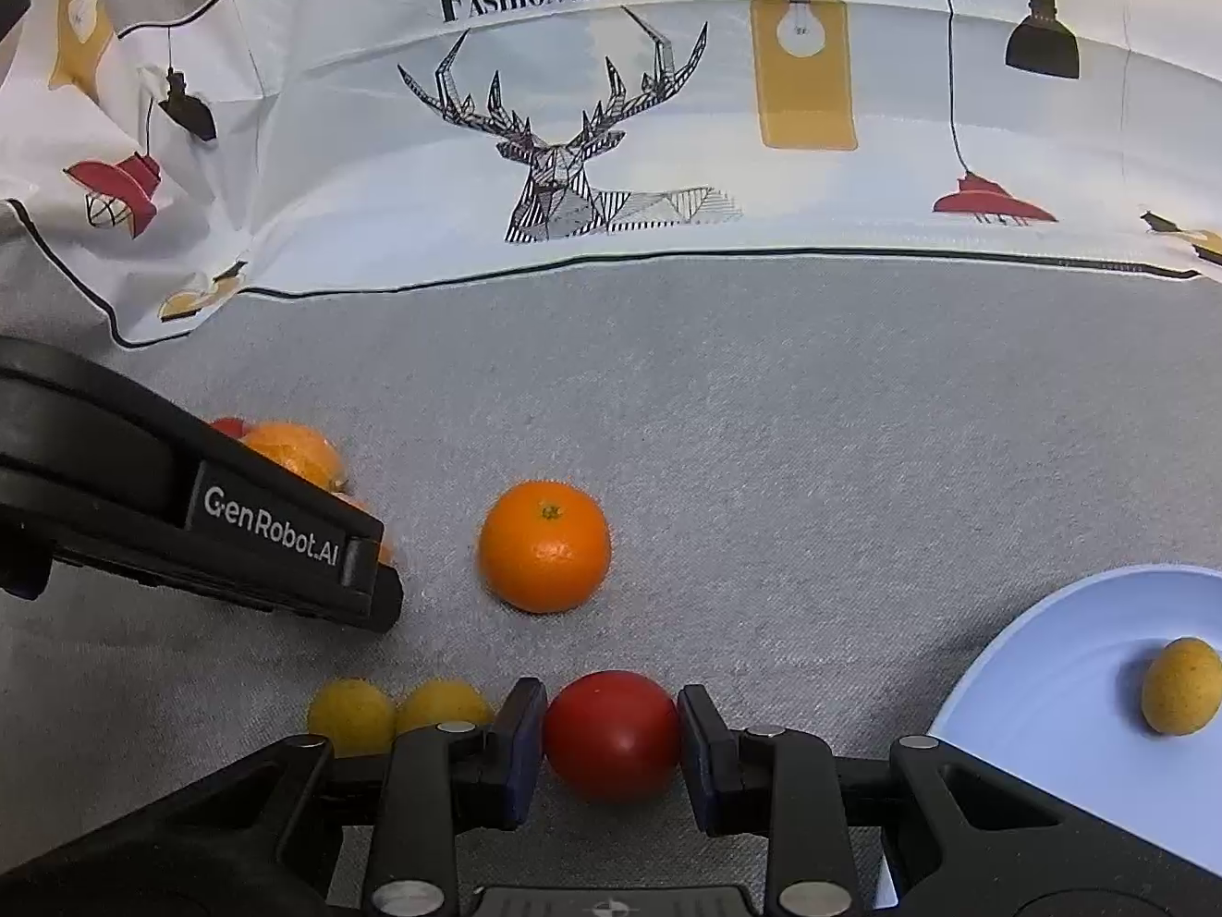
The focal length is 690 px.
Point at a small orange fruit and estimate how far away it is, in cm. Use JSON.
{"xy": [544, 540], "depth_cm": 19.1}
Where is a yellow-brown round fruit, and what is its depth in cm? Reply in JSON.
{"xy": [436, 703], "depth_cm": 16.5}
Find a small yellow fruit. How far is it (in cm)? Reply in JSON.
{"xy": [1181, 686], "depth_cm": 13.8}
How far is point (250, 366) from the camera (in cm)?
29.2
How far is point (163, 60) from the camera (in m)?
0.312
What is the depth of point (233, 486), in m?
0.086
